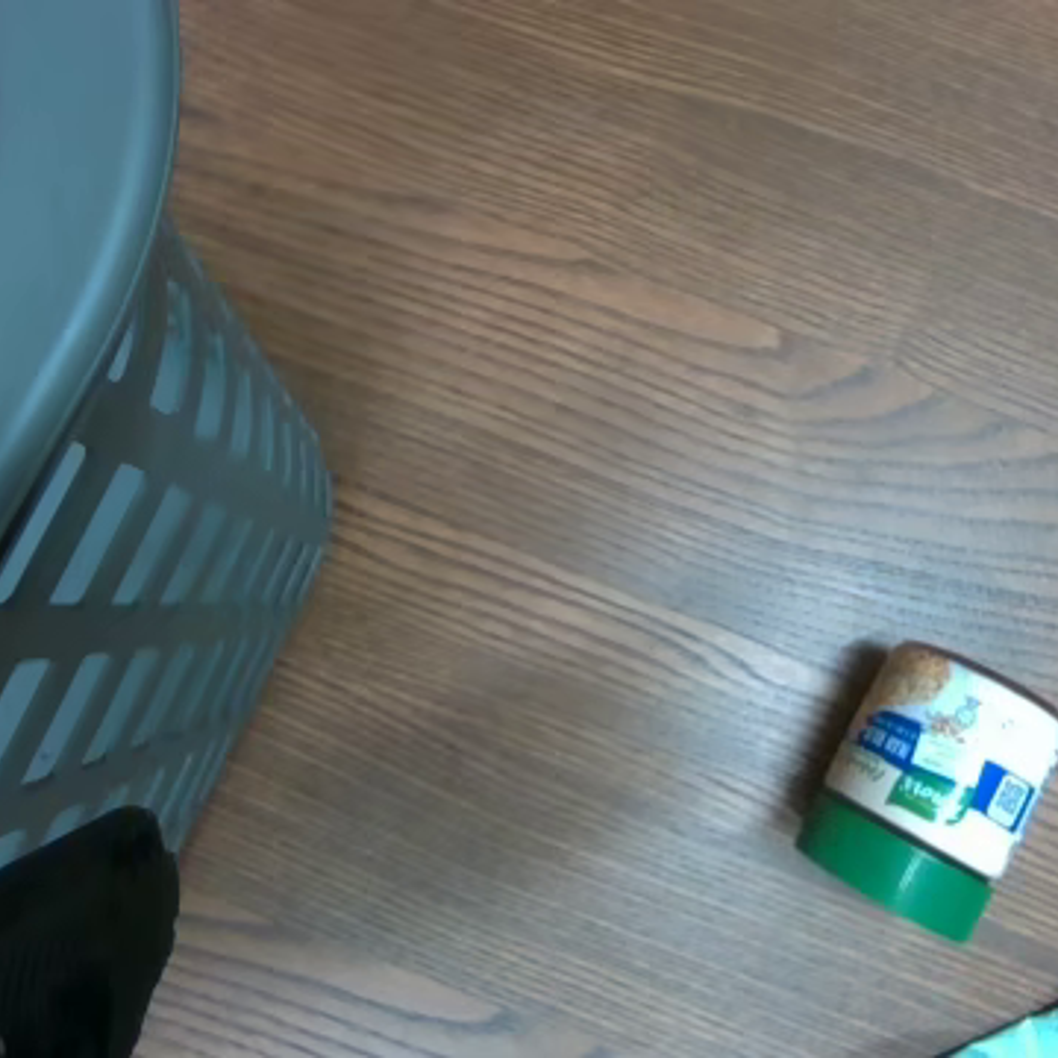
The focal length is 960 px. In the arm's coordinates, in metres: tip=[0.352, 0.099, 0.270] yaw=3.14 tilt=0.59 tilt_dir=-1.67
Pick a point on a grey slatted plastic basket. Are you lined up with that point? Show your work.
Grey slatted plastic basket: at (19, 480)
Spot straight below the gripper: (604, 715)
Offset right in the image ≈ -0.066 m
Offset up in the image ≈ 0.039 m
Image right, in the arm's axes = (cos(yaw), sin(yaw)) = (cos(3.14), sin(3.14)) = (-1.000, 0.002)
Image up, in the arm's axes = (-sin(yaw), cos(yaw)) = (-0.002, -1.000)
Move = offset right × image right + offset up × image up = -0.066 × (-1.000, 0.002) + 0.039 × (-0.002, -1.000) = (0.066, -0.039) m
Target = tip + move = (0.352, 0.099) + (0.066, -0.039) = (0.418, 0.060) m
Length of the move = √(0.066² + (-0.039)²) = 0.077 m
Lined up (within 0.02 m)? 0.077 ≥ 0.02, so no
